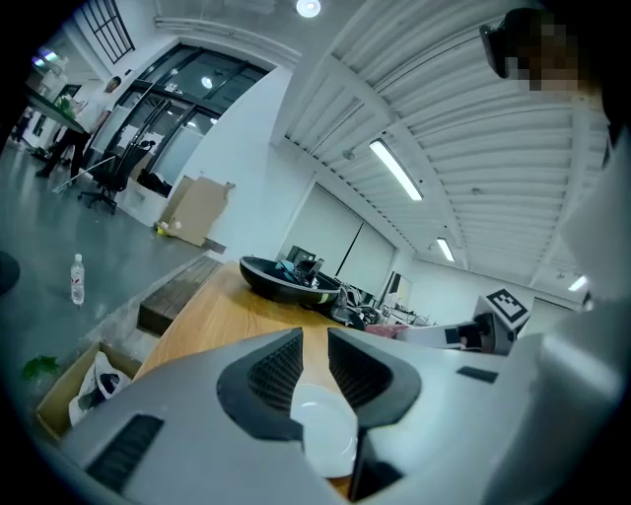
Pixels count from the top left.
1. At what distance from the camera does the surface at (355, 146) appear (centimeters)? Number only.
202.9
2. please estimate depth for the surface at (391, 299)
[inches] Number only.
156.2
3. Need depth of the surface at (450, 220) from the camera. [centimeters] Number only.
218.5
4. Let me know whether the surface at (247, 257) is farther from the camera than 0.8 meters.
no
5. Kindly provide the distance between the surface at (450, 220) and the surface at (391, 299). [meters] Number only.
2.656
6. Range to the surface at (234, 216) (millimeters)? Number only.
2603
